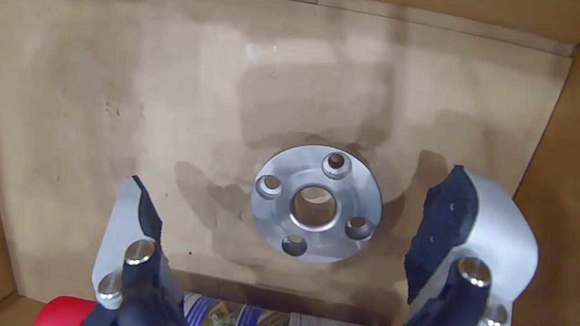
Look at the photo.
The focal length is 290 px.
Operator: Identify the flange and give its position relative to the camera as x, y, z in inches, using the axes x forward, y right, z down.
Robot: (5.1, 0.4, 0.6)
